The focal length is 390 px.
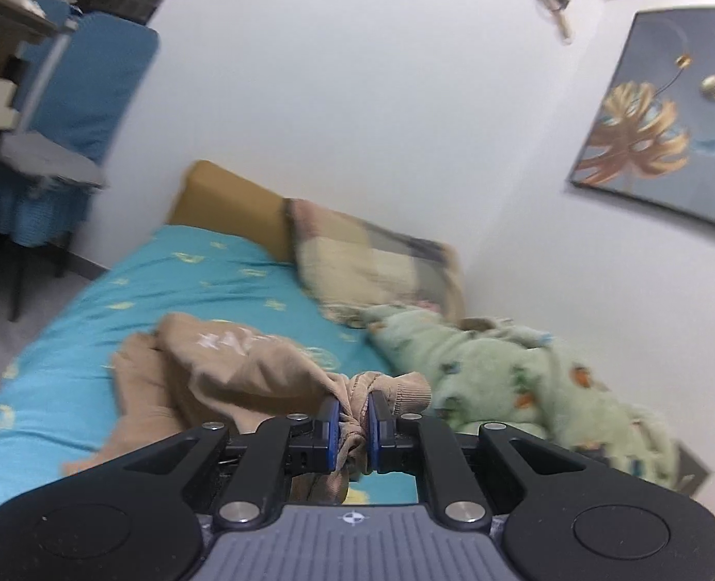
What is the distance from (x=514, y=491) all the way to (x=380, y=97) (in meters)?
1.388

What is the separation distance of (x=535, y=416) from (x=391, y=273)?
66.3 cm

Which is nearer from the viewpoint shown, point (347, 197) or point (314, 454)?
point (314, 454)

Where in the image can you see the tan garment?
[248,366]

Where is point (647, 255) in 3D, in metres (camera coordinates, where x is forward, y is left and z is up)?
(0.856, -0.817, 0.109)

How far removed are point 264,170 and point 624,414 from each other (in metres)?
1.242

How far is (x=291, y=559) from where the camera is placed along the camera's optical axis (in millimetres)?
47

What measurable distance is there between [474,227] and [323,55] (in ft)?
2.921

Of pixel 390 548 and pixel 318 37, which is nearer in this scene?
pixel 390 548

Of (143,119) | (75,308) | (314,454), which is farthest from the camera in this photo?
(143,119)

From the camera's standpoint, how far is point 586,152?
3.785 feet

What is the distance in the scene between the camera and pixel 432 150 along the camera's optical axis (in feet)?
4.472

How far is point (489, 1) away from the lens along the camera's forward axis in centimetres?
118.9

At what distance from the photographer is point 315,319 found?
0.901 metres

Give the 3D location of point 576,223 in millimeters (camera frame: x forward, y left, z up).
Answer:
(1142, -743, 233)

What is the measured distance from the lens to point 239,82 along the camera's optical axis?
1111 millimetres

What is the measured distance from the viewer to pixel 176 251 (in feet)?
2.594

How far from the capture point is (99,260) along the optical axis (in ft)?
3.866
